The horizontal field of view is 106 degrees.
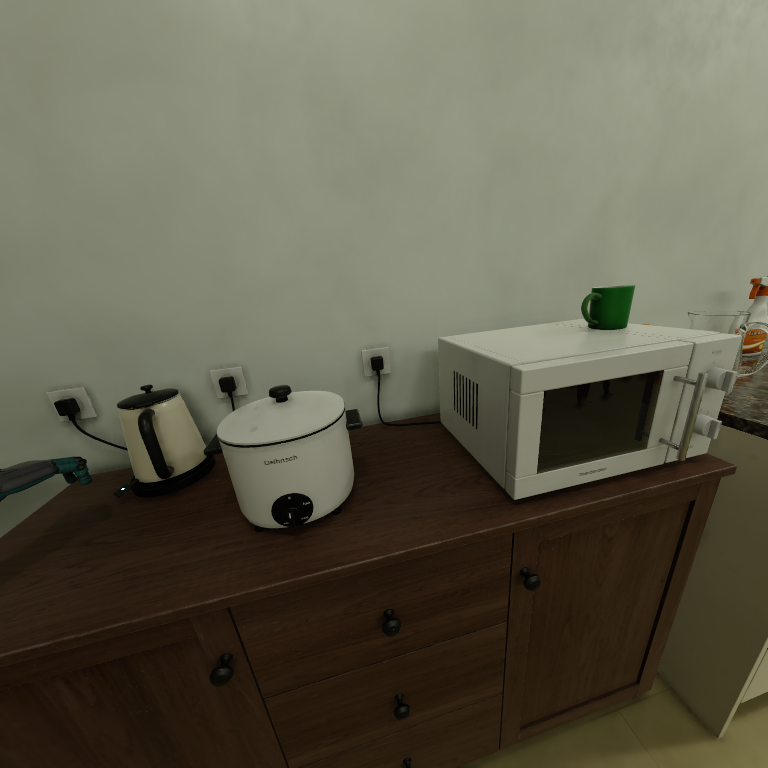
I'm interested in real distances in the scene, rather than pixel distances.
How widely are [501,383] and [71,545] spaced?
86.9cm

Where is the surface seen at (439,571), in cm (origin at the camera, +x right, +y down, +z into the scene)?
(10.0, 33.8, 51.9)

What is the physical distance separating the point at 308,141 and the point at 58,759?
1.270m

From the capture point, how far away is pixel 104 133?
0.610 m

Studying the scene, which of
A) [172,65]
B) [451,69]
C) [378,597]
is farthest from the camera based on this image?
[451,69]

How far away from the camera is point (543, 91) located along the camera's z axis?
758 millimetres

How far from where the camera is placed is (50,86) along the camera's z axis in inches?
22.60

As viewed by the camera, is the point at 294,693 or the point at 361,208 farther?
the point at 361,208

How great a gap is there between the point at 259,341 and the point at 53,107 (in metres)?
0.590

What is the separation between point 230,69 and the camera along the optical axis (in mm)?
621

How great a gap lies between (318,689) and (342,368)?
2.306 feet

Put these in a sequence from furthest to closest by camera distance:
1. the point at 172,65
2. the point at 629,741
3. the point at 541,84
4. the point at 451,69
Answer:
the point at 629,741 > the point at 541,84 > the point at 451,69 > the point at 172,65

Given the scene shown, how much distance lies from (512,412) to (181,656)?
2.221 ft

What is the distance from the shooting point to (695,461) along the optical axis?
2.015 ft

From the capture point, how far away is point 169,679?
474 mm

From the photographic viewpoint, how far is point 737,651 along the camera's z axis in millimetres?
720

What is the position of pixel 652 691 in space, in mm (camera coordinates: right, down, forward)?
(835, 956, 893)

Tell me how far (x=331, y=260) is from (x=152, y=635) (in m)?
0.814

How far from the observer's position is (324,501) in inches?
20.99

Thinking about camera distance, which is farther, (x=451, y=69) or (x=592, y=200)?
(x=592, y=200)

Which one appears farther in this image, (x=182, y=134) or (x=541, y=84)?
(x=541, y=84)

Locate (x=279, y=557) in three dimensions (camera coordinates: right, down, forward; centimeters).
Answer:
(-17.5, 29.1, 48.2)

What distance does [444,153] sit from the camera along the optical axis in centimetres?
75.3
